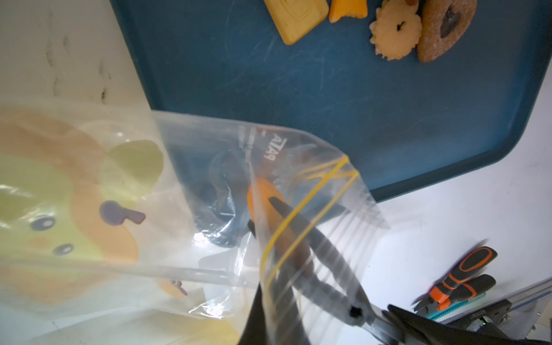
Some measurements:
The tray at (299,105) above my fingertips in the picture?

yes

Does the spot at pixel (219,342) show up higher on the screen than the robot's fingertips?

no

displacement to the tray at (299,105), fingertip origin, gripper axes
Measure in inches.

0.8in right, 2.5in up and 3.9in forward

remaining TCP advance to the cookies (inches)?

4.6in

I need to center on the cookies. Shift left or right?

right

